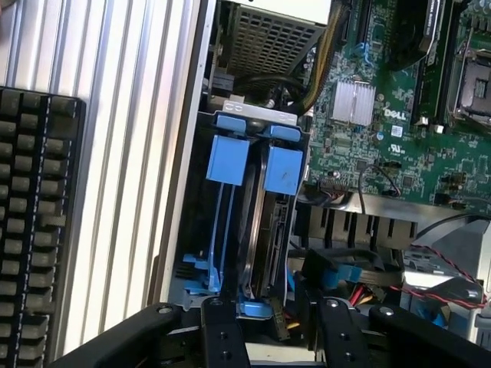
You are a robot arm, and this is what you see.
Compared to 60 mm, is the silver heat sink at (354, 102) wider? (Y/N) N
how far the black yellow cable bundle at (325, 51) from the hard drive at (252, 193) about 138 mm
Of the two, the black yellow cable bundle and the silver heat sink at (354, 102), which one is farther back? the silver heat sink
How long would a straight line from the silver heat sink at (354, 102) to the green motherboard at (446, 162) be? about 137 mm
